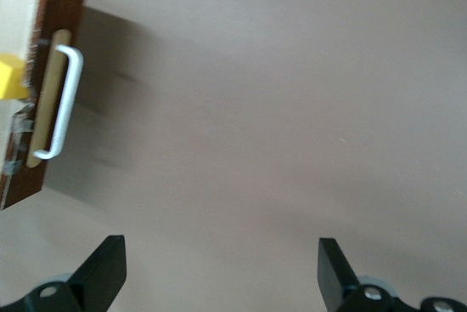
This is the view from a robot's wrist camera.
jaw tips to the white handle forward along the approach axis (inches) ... 11.9
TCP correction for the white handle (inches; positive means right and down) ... -8.8, -4.9
